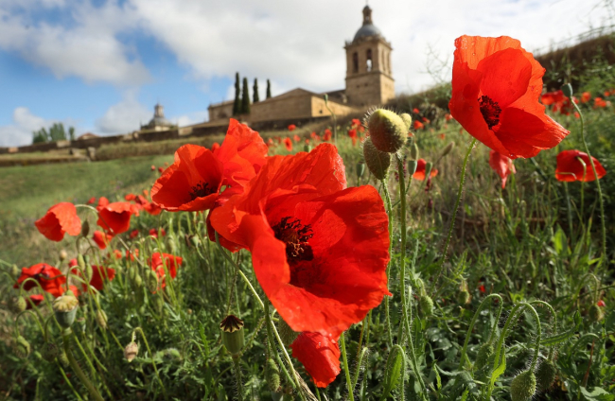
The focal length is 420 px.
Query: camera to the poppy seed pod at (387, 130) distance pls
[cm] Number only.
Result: 16.8
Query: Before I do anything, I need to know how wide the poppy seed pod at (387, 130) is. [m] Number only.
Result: 0.015
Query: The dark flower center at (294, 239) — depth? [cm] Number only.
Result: 18.1
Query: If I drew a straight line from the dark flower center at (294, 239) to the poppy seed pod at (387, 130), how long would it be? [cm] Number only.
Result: 5.9
